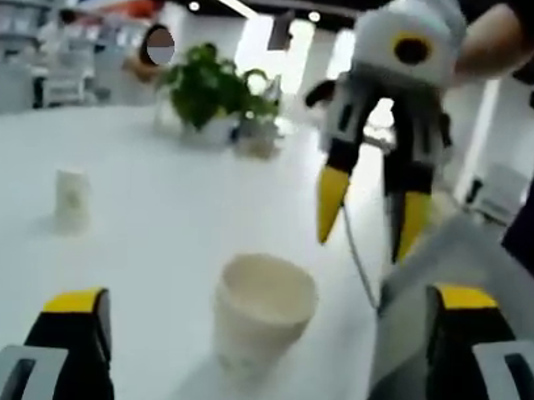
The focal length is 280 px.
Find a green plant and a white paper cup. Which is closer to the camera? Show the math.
Green plant: at (207, 85), depth: about 75.5 cm
White paper cup: at (265, 295), depth: about 17.4 cm
Comparison: 17.4 < 75.5
Answer: white paper cup
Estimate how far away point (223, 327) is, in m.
0.165
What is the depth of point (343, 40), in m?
4.794
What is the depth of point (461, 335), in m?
0.061
